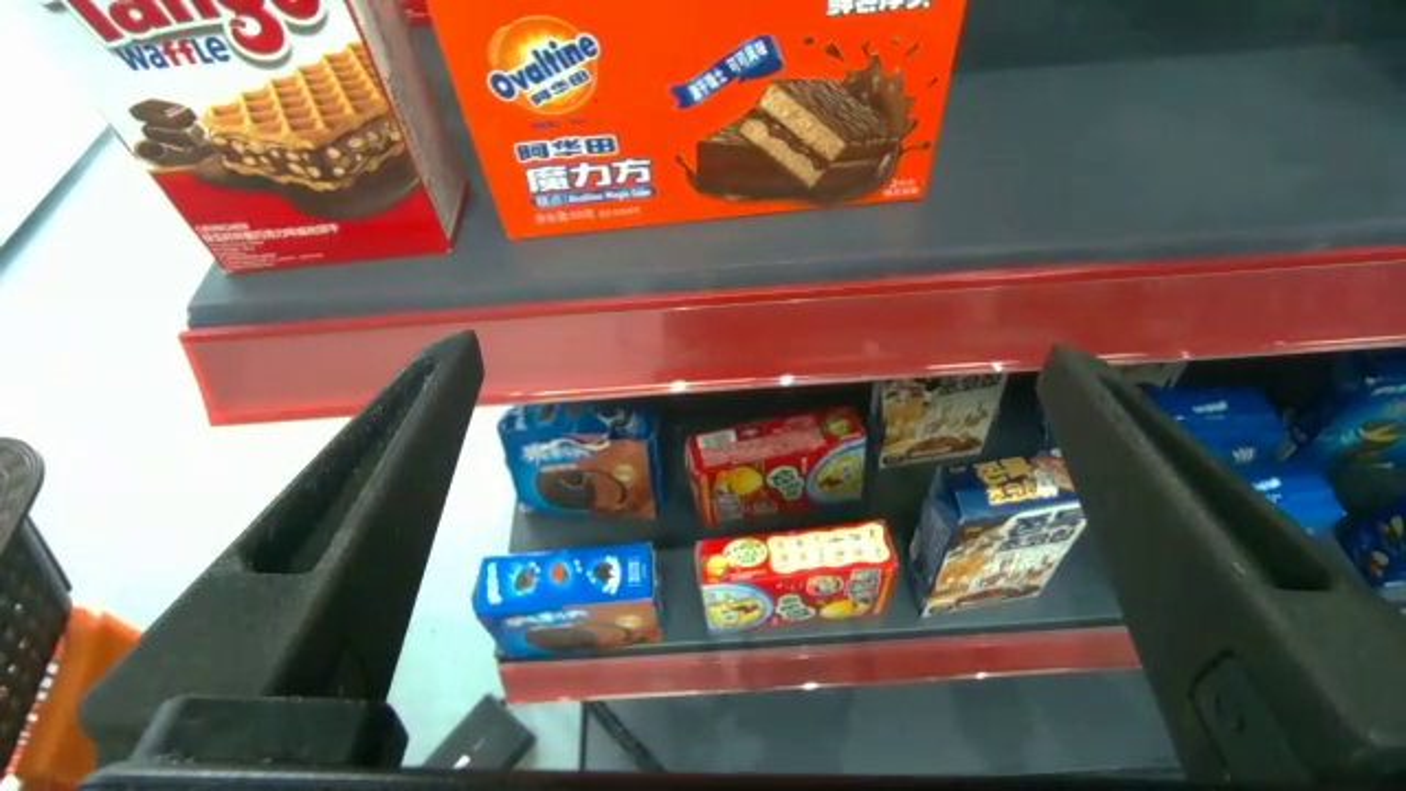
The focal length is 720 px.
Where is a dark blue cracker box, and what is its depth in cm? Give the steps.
Pixel: (567, 600)
Endpoints: (476, 610), (655, 593)
Apparent span = sqrt((655 - 476)**2 + (610 - 593)**2) = 180 px
Physical span ~ 12.8 cm
Distance from the camera = focal length * physical span / apparent span = 720 * 12.8 / 180 = 51.2 cm
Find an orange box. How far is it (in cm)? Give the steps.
Pixel: (682, 110)
Endpoints: (469, 119), (941, 119)
Apparent span = 941 - 469 = 472 px
Physical span ~ 16.4 cm
Distance from the camera = focal length * physical span / apparent span = 720 * 16.4 / 472 = 25.0 cm
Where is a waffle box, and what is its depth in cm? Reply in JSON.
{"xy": [266, 102], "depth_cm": 22.6}
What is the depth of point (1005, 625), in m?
0.55
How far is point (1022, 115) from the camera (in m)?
0.32
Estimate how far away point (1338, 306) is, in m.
0.27
